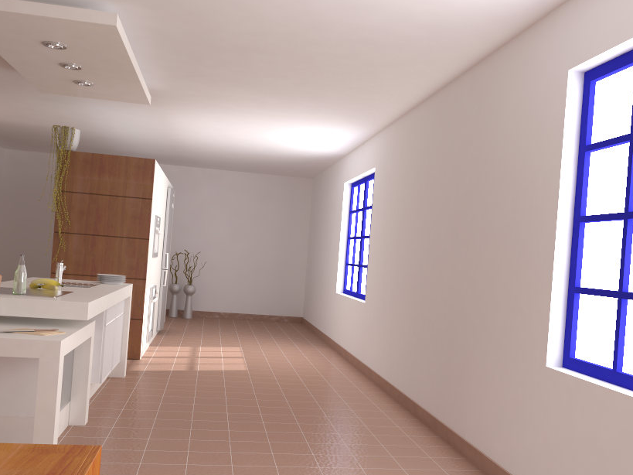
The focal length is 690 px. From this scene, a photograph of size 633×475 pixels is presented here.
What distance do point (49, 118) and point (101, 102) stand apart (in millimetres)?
1521

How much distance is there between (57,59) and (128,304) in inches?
82.8

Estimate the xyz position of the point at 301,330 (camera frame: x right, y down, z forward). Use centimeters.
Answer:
(-23, 144, 1058)

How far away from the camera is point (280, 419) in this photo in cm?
476

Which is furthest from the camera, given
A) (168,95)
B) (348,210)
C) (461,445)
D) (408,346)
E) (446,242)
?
(348,210)

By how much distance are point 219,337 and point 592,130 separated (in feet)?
21.4

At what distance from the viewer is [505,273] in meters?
3.81

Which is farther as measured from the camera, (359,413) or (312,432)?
(359,413)

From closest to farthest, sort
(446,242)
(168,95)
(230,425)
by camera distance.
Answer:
(230,425)
(446,242)
(168,95)

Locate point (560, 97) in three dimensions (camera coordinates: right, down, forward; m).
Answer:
(1.20, -0.69, 3.35)

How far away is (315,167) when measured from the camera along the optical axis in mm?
10377

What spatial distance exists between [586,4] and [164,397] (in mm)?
3903

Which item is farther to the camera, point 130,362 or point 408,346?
point 130,362

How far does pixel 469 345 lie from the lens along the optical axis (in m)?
4.23

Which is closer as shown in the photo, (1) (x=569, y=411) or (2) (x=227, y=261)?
(1) (x=569, y=411)

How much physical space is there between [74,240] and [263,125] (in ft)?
7.36

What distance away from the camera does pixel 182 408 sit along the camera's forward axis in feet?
16.0

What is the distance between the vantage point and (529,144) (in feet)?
12.0

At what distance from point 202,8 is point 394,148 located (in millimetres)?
2958

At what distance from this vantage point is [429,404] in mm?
4890

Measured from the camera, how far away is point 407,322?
5595 millimetres

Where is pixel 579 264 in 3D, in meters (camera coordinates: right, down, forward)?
(1.25, 0.13, 3.23)

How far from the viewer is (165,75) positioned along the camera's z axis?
552 cm
